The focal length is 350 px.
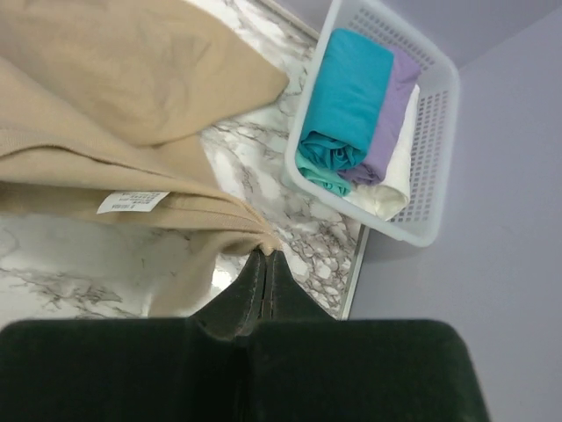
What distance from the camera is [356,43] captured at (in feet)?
1.628

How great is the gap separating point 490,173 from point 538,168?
0.203ft

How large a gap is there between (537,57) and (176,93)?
1.641ft

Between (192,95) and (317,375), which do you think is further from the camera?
(192,95)

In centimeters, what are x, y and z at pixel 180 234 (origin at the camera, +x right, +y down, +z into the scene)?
(-13.4, 2.8, 44.7)

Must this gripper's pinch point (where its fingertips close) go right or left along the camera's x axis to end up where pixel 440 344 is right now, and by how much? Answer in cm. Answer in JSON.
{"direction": "right", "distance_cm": 2.1}

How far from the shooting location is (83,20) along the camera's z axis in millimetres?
420

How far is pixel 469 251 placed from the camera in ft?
1.474

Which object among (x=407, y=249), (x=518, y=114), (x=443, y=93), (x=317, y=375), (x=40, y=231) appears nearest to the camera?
(x=317, y=375)

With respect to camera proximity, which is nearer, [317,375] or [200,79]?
[317,375]

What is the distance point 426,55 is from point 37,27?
56.6 cm

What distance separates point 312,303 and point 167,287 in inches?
14.90

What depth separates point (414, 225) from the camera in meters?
0.533

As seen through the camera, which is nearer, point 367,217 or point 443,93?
point 367,217

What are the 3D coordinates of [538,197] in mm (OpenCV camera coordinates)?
(299, -18, 399)

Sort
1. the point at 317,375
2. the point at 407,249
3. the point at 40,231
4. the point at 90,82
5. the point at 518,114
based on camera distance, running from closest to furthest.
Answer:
the point at 317,375
the point at 40,231
the point at 90,82
the point at 518,114
the point at 407,249

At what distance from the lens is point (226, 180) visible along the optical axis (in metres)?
0.490

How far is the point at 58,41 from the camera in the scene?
15.92 inches

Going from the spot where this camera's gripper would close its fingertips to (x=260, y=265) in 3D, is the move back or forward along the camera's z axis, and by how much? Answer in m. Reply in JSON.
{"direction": "back", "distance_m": 0.023}

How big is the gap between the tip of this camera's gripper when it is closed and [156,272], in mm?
322

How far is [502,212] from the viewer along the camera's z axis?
43.0cm

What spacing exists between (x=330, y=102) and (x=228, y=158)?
0.164 m

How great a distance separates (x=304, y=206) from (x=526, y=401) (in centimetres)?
34.8

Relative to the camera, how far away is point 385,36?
56.8cm

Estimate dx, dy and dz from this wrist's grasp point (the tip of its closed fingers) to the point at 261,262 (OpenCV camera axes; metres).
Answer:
(-0.002, -0.001, -0.019)

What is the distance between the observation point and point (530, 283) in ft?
1.212

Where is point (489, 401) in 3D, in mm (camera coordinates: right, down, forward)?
(216, 197, 357)
